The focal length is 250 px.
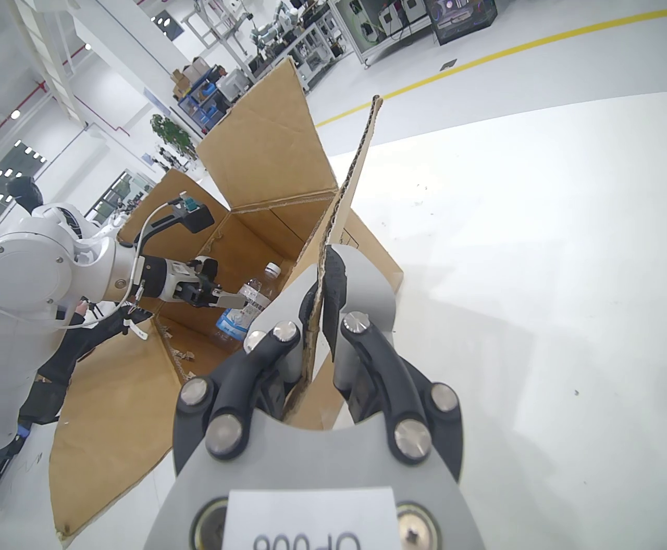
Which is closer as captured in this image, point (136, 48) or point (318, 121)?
point (318, 121)

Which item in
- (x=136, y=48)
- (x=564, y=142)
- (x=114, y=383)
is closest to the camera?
(x=114, y=383)

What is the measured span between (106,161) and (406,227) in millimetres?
8113

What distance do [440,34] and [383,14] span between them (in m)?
0.919

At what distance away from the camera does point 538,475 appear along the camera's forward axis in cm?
16.8

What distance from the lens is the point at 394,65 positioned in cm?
264.4

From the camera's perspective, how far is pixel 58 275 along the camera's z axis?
0.236 metres

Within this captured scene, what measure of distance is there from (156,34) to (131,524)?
24.428ft

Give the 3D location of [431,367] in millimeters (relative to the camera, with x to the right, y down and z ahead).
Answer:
(115, 106, 260)

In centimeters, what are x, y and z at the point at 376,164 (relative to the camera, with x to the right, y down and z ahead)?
(12.1, -23.2, 55.3)

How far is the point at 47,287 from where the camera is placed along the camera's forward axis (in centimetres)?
23.2

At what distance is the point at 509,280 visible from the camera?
0.256 meters

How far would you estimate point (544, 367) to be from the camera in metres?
0.201

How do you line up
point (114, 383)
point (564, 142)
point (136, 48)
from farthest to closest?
point (136, 48) > point (564, 142) > point (114, 383)

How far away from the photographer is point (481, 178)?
35.0cm

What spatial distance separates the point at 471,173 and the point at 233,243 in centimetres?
40.6

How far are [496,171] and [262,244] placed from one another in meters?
0.398

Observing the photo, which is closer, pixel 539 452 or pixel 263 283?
pixel 539 452

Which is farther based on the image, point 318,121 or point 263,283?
point 318,121

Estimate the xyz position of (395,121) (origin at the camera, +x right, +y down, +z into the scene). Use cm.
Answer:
(58.0, -116.3, 193.4)

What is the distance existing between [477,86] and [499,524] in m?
2.121

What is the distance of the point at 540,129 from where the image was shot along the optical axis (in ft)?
1.075

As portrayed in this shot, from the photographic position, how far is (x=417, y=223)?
15.09 inches
